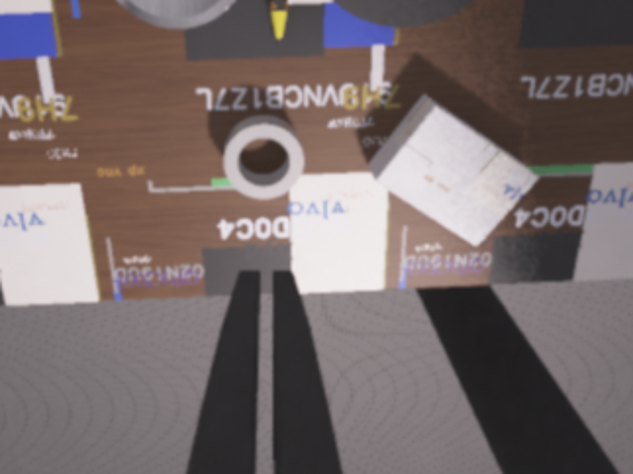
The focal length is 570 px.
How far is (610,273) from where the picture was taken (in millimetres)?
431

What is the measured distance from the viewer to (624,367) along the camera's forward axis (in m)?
1.352

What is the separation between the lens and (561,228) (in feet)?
1.341

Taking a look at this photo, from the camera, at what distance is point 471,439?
4.637 feet

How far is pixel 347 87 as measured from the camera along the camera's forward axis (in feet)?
1.125

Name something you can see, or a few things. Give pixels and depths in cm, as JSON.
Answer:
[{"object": "box", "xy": [449, 171], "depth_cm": 35.0}]

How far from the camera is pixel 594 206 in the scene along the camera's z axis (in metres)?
0.403
